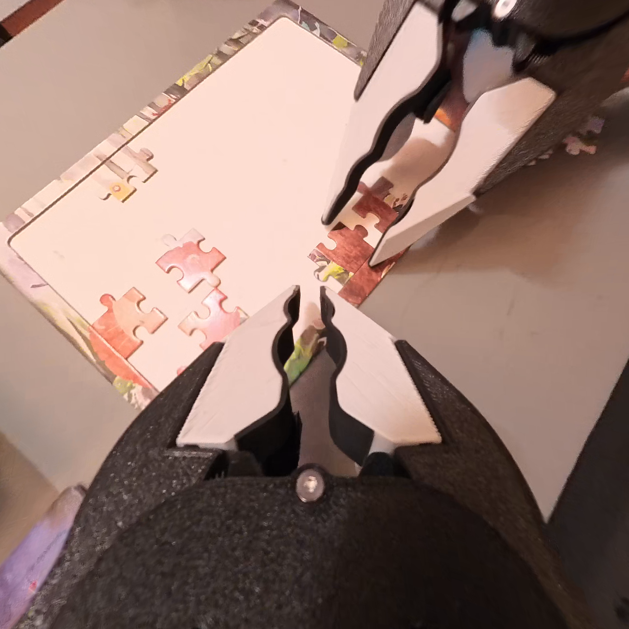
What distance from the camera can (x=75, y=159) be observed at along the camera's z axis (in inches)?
7.39

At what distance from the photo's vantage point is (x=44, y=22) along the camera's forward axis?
0.212 meters

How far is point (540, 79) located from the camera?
0.101m

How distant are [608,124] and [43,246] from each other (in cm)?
41.7

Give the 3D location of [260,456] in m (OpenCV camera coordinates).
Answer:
(-0.015, 0.039, 0.071)

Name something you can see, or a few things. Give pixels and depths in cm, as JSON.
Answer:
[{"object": "puzzle board", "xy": [238, 136], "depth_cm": 19.4}, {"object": "purple box", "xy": [34, 544], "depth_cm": 13.7}]

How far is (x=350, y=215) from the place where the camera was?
18.4 centimetres

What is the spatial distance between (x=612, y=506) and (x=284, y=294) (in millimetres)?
200

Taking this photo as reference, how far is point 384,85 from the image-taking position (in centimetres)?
12.9

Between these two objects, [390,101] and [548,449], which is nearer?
[390,101]

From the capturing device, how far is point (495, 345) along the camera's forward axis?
167 millimetres

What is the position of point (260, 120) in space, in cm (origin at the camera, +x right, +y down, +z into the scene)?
(-4.0, -14.5, 19.8)

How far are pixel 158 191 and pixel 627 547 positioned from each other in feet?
1.092

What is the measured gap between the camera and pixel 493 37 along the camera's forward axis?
11.4cm

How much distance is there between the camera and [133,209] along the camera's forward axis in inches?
7.13

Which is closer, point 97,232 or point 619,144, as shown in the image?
point 97,232

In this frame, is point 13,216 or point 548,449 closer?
point 548,449

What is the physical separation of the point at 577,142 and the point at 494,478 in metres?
0.269
